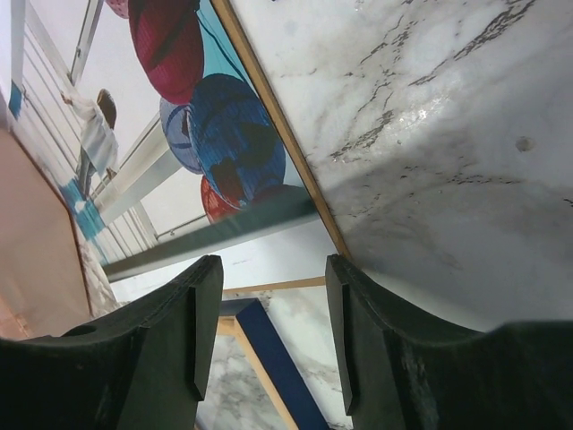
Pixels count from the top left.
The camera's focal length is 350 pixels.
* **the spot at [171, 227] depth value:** 0.256 m.
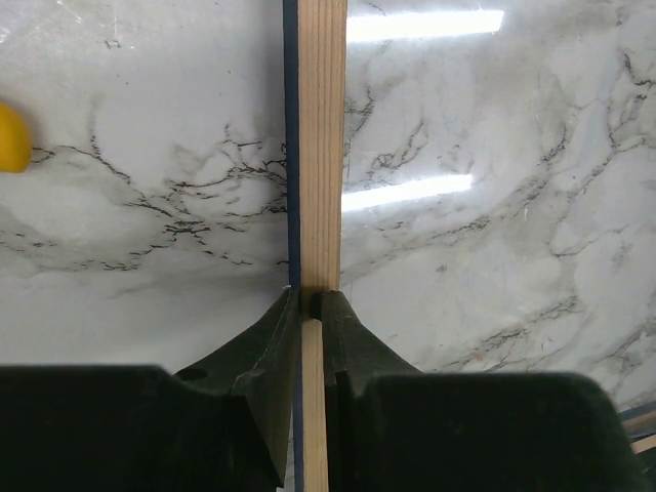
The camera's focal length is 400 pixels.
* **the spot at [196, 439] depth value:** 0.041 m.
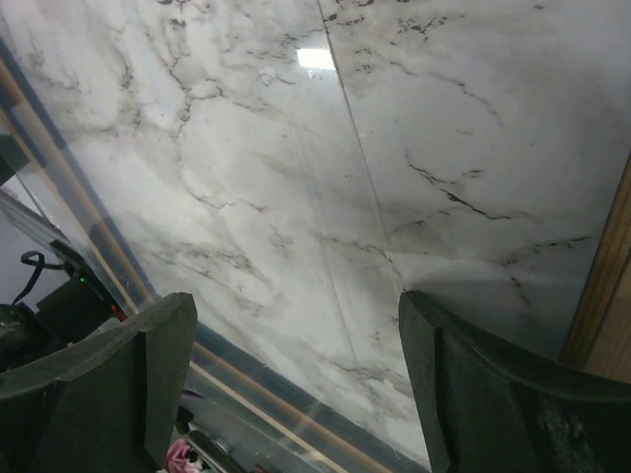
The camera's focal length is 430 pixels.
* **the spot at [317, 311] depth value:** 0.200 m.
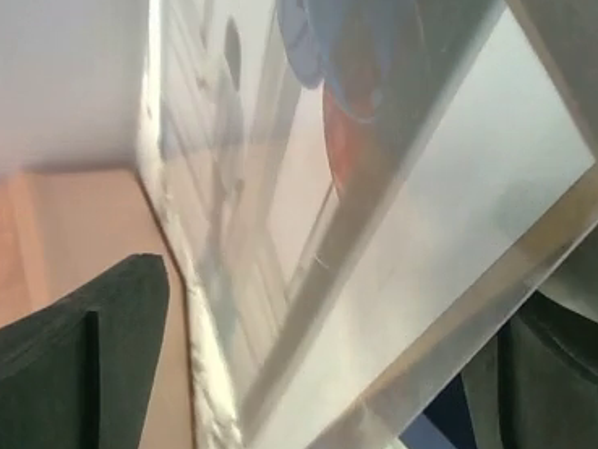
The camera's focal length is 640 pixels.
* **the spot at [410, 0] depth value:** 0.159 m.
